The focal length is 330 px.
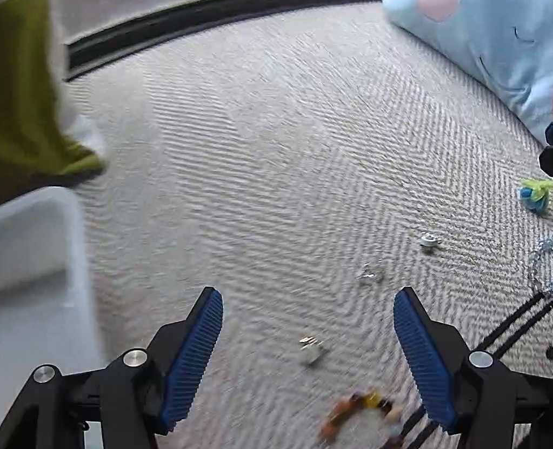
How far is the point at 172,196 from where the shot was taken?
0.287 metres

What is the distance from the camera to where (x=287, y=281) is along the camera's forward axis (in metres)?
0.246

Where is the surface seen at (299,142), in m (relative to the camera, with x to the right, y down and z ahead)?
(0.021, -0.079, 0.316)

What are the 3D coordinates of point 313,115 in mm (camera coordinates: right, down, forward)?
(38, -115, 336)

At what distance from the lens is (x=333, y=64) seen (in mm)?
386

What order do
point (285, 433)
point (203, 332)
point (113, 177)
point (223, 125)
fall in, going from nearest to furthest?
point (203, 332) < point (285, 433) < point (113, 177) < point (223, 125)

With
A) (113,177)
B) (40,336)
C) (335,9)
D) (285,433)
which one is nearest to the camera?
(285,433)

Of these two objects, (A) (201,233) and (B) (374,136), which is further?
(B) (374,136)

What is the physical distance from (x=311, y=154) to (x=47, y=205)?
234 millimetres

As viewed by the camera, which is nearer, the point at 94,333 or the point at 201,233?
the point at 94,333

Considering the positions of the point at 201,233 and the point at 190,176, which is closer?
the point at 201,233

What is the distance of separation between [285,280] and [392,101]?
0.246m

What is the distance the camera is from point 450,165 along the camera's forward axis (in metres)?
0.301

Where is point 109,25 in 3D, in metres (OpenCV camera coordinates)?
(-0.278, -0.312, 0.417)

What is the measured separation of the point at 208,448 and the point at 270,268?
5.61 inches

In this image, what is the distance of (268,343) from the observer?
22.3 centimetres

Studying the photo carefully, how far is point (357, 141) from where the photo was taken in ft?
1.040

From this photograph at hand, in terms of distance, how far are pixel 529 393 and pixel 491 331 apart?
7.68 inches

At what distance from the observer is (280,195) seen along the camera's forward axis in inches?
11.24

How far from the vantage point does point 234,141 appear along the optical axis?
0.318 m

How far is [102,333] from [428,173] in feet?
1.052

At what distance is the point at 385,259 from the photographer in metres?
0.253

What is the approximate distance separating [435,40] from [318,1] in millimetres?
225
